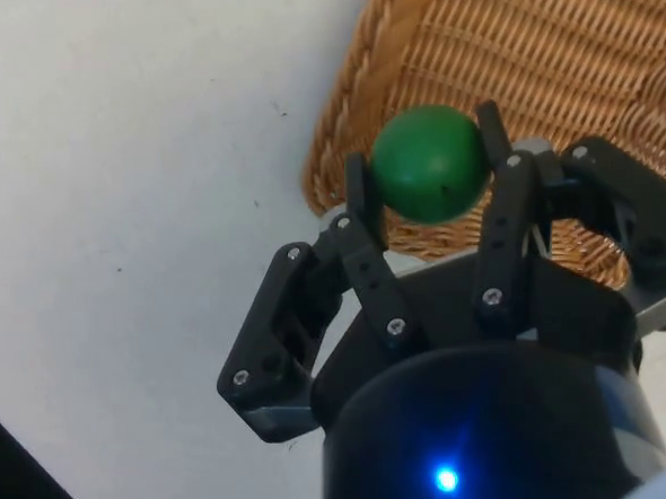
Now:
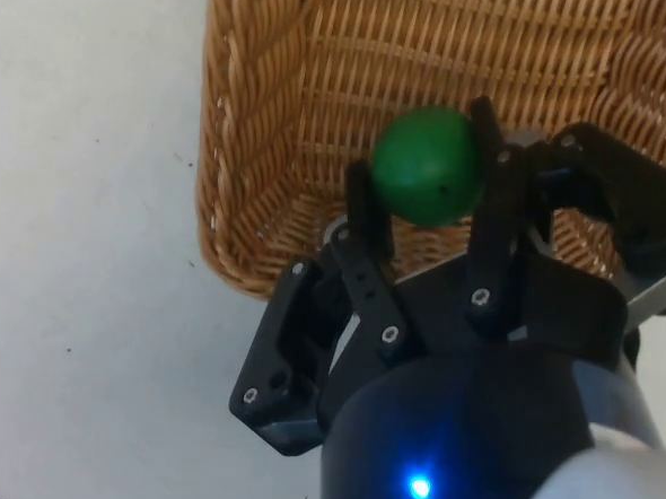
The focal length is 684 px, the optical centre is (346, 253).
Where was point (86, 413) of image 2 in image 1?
[112, 336]
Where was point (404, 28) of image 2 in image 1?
[497, 27]
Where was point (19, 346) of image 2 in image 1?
[73, 260]
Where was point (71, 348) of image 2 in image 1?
[121, 269]
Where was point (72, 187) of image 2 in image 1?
[175, 118]
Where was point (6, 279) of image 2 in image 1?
[84, 193]
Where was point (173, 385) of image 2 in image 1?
[203, 318]
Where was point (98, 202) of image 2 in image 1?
[193, 135]
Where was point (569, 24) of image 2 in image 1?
[621, 47]
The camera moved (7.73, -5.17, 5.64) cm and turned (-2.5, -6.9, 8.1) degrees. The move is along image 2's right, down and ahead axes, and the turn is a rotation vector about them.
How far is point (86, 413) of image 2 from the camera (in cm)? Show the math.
Match in image 1: (112, 336)
Lens distortion: small
Corrected for the turn = (112, 336) rotated by (2.5, 6.9, -8.1) degrees = (213, 329)
Shift in x = 213 - 86 = 127 px
Pixels from centre = 213 - 346 = -133 px
Depth = (focal length * move right - pixels from centre * move ahead) / shift = (684 * 7.73 - (-133) * 5.64) / 127 = (5287.32 - (-750.12)) / 127 = 6037.44 / 127 = 47.5 cm
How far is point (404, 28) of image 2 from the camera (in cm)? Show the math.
Match in image 1: (497, 27)
Lens distortion: small
Corrected for the turn = (497, 27) rotated by (2.5, 6.9, -8.1) degrees = (551, -41)
Shift in x = 551 - 404 = 147 px
Pixels from centre = 551 - 346 = 205 px
Depth = (focal length * move right - pixels from centre * move ahead) / shift = (684 * 7.73 - 205 * 5.64) / 147 = (5287.32 - 1156.2) / 147 = 4131.12 / 147 = 28.1 cm
